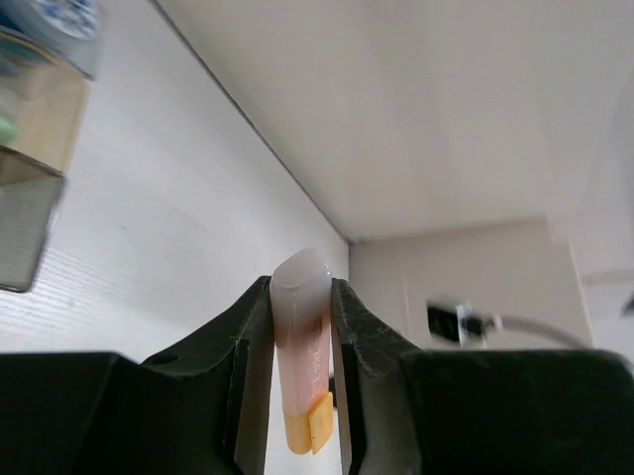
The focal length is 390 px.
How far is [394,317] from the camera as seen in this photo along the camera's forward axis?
3.375ft

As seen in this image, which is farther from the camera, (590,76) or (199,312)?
(590,76)

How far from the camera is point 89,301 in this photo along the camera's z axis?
0.332 m

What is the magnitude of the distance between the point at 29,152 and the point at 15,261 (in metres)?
0.083

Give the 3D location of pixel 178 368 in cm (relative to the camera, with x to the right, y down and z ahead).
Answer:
(-2.4, 2.1, 6.5)

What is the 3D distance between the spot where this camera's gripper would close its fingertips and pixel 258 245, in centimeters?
47.2

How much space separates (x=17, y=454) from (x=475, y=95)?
0.664m

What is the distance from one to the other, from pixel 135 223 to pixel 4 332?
0.495ft

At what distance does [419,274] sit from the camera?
104.9 centimetres

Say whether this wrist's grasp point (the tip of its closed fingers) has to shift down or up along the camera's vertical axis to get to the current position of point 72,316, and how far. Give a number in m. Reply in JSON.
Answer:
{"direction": "down", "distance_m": 0.044}

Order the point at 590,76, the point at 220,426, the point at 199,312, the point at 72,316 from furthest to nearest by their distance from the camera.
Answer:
the point at 590,76 → the point at 199,312 → the point at 72,316 → the point at 220,426

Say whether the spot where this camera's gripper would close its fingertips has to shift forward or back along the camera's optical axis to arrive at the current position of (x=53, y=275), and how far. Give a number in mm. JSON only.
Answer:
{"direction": "forward", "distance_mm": 157}

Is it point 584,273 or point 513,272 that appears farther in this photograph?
point 584,273

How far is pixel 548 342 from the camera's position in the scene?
856 millimetres

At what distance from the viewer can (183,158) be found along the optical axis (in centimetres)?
47.2

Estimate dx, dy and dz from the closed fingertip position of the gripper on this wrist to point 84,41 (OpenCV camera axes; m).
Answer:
(-0.162, -0.160, 0.123)

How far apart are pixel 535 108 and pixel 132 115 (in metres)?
0.580

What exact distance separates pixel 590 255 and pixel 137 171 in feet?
4.002

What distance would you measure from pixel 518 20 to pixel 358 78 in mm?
215

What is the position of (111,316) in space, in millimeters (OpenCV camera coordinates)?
(-189, 66, 349)

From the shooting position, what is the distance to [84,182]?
0.342m

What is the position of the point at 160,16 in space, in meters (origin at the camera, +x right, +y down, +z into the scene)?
(-0.194, -0.277, 0.467)

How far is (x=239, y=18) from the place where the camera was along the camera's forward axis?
49.2cm

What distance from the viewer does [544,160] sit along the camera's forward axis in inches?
28.55

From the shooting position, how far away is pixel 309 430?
0.547 ft

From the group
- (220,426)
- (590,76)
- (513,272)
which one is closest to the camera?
(220,426)
